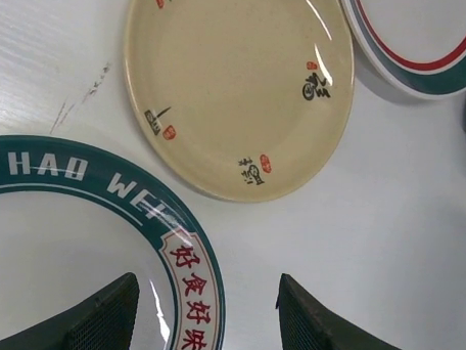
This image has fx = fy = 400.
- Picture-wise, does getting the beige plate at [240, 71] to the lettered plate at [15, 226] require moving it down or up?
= down
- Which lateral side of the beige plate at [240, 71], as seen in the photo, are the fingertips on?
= left
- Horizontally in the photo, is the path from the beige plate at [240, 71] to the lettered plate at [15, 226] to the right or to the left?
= left
